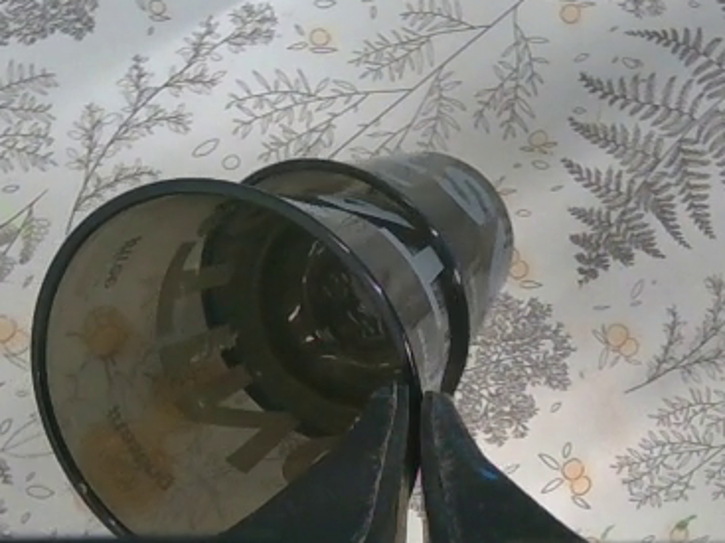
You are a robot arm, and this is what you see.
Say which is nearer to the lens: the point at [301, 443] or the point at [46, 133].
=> the point at [301, 443]
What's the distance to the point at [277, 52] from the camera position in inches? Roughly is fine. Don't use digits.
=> thirteen inches
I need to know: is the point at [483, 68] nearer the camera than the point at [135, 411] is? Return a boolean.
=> false
